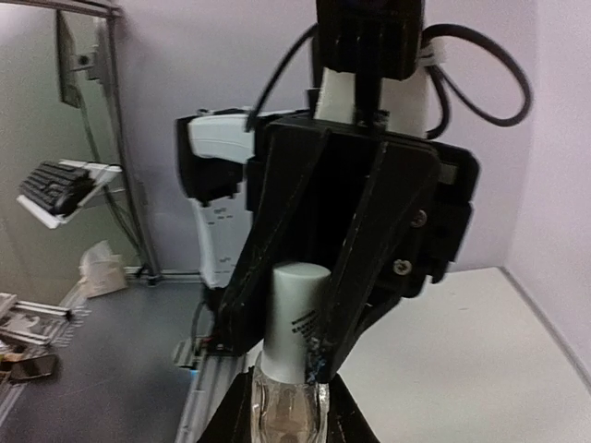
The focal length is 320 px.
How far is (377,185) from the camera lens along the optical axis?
96 mm

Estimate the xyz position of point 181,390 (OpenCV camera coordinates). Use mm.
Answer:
(-206, 323, 529)

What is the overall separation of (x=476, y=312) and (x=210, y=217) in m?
0.649

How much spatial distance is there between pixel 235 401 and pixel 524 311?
846 millimetres

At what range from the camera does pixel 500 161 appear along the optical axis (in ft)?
2.303

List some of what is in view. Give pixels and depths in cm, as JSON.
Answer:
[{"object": "small bottle", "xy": [288, 406], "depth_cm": 7.1}]

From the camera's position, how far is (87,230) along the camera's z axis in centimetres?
83.9

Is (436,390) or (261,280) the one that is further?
(436,390)

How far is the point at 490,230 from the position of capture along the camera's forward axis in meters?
0.791

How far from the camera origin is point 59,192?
0.589 meters

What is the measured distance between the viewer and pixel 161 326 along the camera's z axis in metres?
0.697

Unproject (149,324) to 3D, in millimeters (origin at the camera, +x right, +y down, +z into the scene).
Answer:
(-342, 250, 703)

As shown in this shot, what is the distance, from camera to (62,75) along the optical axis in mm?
499

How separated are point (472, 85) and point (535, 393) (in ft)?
2.256

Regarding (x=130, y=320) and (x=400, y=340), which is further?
(x=130, y=320)

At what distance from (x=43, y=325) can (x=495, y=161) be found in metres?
1.295

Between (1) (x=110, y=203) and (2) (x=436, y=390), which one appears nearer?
(2) (x=436, y=390)

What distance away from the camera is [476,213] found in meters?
0.769
